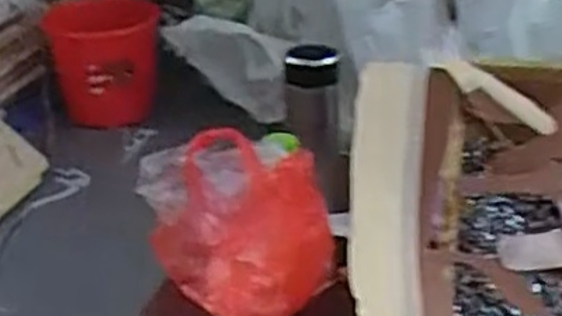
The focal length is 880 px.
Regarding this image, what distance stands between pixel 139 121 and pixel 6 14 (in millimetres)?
467

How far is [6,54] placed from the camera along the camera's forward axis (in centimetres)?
245.0

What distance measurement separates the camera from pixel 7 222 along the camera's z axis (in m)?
2.135

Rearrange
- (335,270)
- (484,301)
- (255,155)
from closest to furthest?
(484,301) < (255,155) < (335,270)

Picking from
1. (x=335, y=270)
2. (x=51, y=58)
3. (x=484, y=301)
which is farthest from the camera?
(x=51, y=58)

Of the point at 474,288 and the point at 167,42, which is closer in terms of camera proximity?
the point at 474,288

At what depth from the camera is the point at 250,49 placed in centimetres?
230.9

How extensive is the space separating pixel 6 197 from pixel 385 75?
1648mm

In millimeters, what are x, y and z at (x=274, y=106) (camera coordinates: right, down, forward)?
(-17, -138, 2330)

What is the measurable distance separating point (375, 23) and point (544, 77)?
182.9 centimetres

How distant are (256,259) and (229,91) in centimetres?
164.5

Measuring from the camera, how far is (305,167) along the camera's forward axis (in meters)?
0.942

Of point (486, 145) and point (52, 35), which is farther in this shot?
point (52, 35)

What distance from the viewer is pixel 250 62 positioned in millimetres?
2356

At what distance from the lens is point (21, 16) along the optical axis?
2380 millimetres

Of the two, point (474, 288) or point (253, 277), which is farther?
point (253, 277)

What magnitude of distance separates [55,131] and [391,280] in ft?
6.092

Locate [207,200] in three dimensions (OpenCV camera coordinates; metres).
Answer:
(-0.074, 0.042, 0.885)

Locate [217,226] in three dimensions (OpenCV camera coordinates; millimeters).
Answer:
(-65, 70, 895)

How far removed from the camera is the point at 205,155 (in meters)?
0.892

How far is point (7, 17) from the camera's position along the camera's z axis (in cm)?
239.9

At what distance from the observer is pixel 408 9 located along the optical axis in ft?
7.587

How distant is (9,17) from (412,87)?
197.2cm
